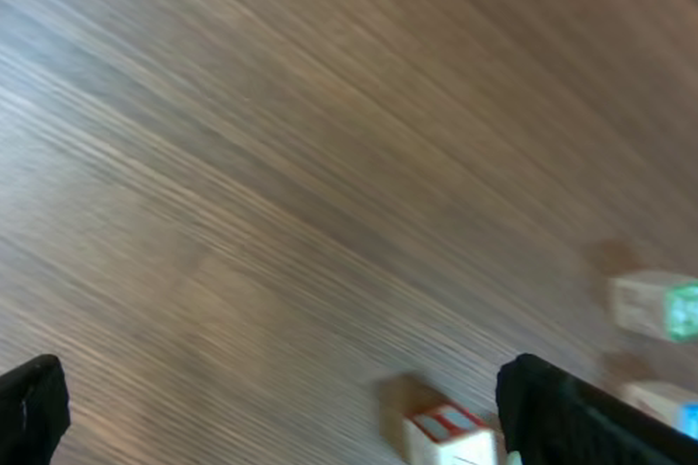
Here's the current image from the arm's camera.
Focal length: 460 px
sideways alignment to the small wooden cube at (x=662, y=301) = Right 8 inches
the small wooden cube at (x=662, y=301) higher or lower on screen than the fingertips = Higher
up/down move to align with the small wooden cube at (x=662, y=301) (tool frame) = Down 3 inches
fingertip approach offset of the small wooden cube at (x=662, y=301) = 5 inches
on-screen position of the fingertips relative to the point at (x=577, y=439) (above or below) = Above
